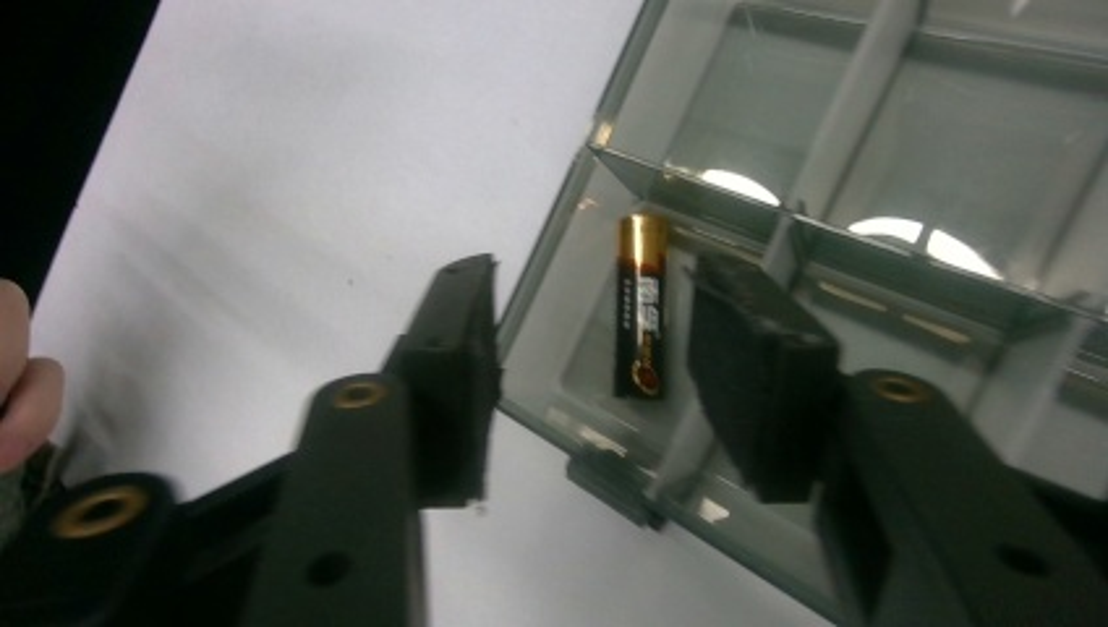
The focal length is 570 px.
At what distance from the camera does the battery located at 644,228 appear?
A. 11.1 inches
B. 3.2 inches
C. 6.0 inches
C. 6.0 inches
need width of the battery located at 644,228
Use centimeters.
1.2 centimeters
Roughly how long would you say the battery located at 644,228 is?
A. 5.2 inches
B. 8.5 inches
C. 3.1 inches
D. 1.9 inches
D. 1.9 inches
